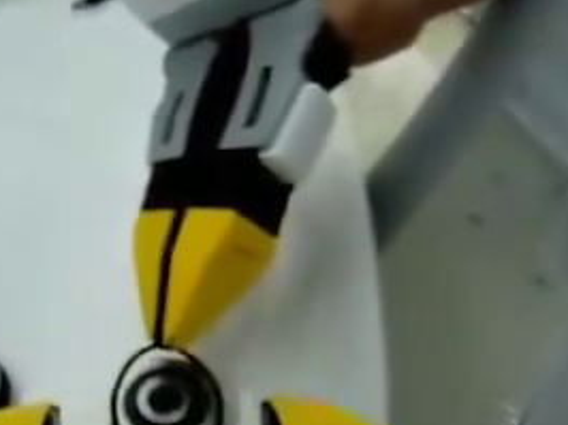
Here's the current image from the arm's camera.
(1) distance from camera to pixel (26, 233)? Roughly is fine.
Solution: 22 cm
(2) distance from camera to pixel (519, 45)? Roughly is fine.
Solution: 24 cm
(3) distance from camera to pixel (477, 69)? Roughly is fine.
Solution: 26 cm
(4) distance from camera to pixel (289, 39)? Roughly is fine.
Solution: 15 cm
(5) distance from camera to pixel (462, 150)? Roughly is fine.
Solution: 27 cm
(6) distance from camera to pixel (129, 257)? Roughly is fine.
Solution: 22 cm
